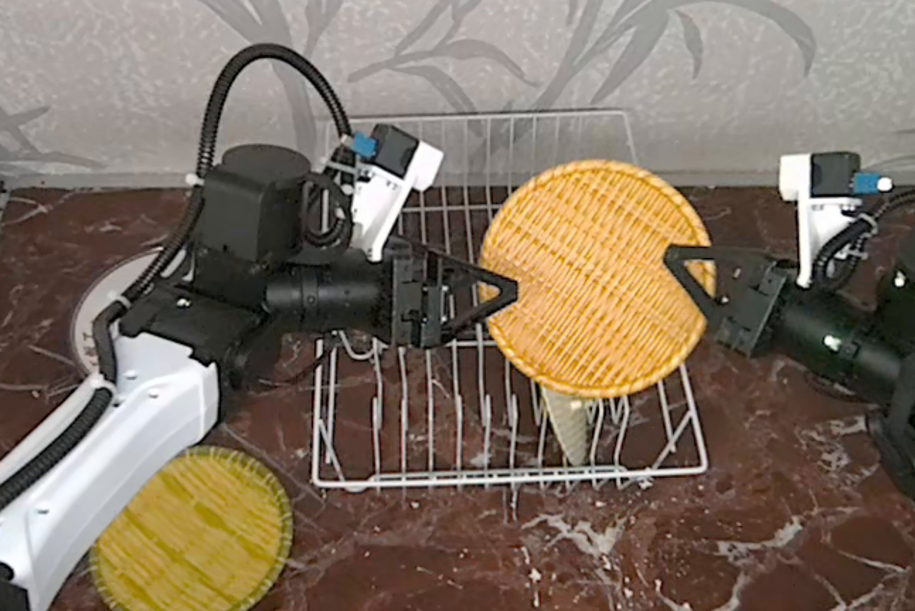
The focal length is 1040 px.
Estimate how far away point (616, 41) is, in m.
1.139
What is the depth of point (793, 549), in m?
0.947
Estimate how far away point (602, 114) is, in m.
1.217
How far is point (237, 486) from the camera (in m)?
0.974
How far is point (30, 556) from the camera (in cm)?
46.9
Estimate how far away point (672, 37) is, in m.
1.138
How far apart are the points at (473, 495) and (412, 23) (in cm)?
50.1
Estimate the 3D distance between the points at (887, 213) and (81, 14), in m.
0.823
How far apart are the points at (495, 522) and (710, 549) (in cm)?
19.7
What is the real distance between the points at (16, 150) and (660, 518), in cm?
84.9
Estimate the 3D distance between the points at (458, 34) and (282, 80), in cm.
20.6
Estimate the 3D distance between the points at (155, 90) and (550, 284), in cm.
58.9
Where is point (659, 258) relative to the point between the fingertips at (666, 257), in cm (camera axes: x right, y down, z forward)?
-0.4, 0.1, 0.5
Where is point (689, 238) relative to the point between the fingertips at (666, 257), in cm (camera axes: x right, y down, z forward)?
1.5, -1.3, -0.7
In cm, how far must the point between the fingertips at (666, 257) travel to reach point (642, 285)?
2.8
